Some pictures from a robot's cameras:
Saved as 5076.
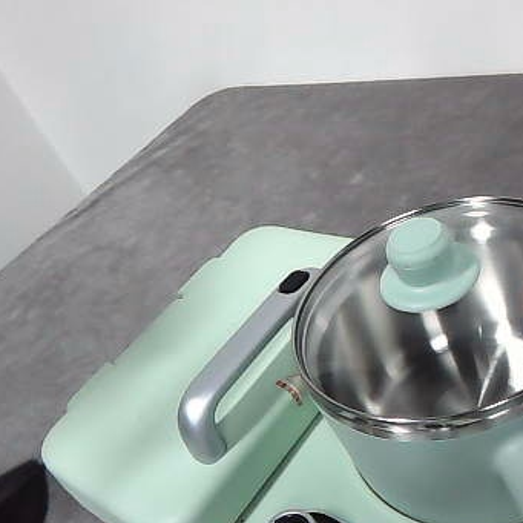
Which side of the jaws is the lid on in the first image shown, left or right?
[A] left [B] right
B
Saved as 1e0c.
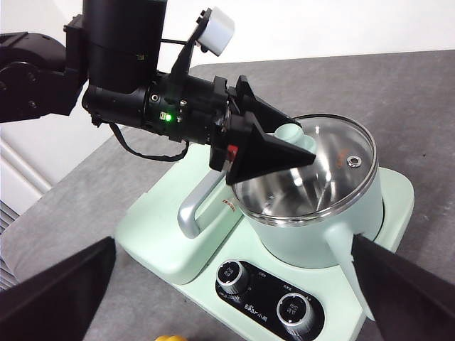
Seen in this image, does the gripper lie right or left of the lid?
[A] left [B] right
A
